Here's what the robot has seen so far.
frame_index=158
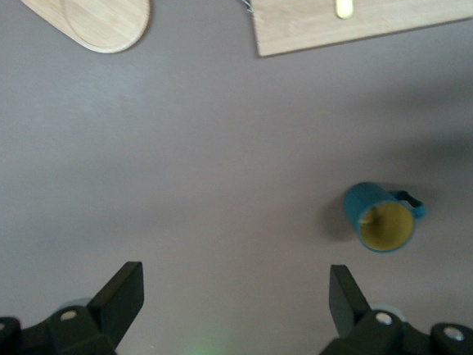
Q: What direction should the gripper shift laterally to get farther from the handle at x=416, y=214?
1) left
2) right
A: 1) left
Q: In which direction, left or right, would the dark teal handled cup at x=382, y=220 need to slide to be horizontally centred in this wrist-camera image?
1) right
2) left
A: 2) left
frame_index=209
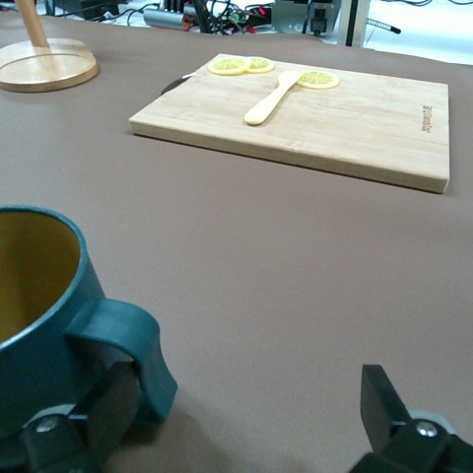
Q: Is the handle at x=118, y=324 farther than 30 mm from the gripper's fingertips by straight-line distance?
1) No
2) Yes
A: 2) Yes
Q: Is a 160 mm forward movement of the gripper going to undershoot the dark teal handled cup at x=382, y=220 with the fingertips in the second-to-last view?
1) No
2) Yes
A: 2) Yes
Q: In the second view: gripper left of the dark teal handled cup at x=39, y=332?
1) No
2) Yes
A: 1) No
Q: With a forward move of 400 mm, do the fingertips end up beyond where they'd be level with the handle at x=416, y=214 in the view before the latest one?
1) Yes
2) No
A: 1) Yes
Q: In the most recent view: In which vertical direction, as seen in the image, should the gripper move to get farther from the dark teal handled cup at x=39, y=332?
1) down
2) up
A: 1) down
